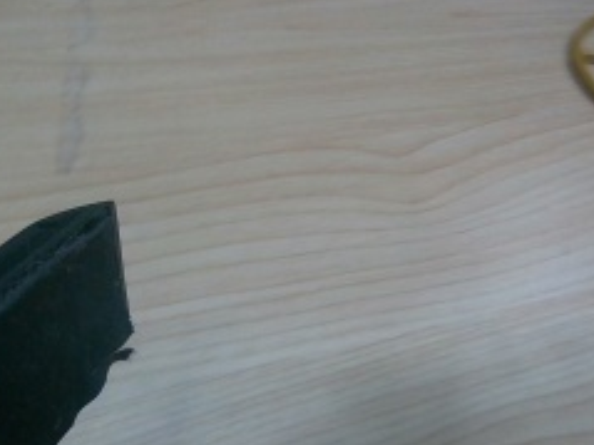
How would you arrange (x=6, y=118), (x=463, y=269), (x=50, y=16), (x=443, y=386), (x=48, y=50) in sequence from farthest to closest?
(x=50, y=16)
(x=48, y=50)
(x=6, y=118)
(x=463, y=269)
(x=443, y=386)

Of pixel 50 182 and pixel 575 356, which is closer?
pixel 575 356

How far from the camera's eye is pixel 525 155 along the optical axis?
200 millimetres

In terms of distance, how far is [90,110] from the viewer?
0.224m

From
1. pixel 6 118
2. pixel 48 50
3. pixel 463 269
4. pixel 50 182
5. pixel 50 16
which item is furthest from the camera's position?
pixel 50 16

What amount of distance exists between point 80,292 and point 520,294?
0.405 ft

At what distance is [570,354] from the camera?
141 mm

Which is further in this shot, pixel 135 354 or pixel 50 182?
pixel 50 182

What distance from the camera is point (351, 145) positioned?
205mm

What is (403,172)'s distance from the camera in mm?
194

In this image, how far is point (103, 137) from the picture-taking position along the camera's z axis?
0.211 metres

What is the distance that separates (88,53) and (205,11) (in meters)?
0.066

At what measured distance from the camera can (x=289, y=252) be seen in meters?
0.169

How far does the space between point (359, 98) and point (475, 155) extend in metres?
0.057

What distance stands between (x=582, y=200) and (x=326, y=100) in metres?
0.108

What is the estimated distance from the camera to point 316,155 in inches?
7.94

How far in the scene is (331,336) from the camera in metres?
0.147

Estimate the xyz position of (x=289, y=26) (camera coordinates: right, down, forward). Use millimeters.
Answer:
(-3, -100, 274)

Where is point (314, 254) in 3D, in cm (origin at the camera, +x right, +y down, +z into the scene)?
(0.6, 1.0, 16.8)

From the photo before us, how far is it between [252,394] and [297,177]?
0.270 feet

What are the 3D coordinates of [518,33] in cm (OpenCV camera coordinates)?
(11.5, -9.8, 26.9)

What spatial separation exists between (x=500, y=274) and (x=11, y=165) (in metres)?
0.173

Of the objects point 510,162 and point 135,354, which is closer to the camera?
point 135,354
